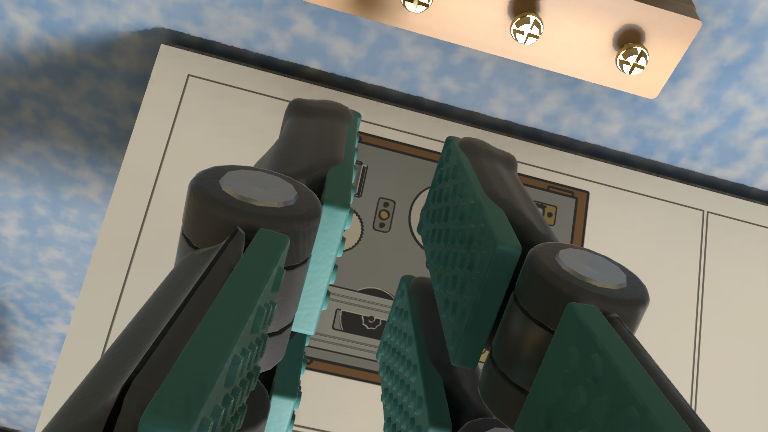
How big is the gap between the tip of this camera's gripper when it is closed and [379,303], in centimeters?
7.2

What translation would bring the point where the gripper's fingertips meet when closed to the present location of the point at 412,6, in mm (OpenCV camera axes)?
(9, -62, 46)

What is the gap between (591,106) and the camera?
0.716 ft

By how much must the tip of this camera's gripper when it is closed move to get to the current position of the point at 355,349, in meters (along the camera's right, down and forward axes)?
(-0.005, 0.023, 0.067)

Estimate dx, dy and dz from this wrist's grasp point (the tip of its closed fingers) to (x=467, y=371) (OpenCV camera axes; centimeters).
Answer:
(1.6, 1.4, -0.7)

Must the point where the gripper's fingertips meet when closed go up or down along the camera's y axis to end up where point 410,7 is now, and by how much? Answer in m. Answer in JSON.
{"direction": "up", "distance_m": 0.061}

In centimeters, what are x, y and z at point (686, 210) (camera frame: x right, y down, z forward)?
(9.3, -0.2, 22.6)

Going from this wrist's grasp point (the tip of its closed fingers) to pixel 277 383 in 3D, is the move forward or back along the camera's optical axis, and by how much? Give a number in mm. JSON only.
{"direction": "back", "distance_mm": 24}

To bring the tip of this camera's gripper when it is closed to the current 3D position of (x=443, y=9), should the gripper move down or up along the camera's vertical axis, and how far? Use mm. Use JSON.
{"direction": "up", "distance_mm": 63}

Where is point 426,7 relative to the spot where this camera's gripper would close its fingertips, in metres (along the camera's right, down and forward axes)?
(0.012, -0.061, 0.046)

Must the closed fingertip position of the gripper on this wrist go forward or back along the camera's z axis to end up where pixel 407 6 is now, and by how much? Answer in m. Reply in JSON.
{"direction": "forward", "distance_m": 0.046}

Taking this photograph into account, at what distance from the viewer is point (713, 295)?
0.723 feet

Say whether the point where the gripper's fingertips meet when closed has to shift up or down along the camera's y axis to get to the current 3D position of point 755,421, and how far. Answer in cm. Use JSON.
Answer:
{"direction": "down", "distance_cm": 4.7}

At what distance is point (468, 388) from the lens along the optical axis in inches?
4.58

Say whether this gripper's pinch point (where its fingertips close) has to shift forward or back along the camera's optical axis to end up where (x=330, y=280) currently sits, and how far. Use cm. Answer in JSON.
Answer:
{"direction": "back", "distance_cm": 3.1}

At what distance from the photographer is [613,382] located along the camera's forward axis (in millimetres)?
73

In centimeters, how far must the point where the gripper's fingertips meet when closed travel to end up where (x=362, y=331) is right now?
7.1
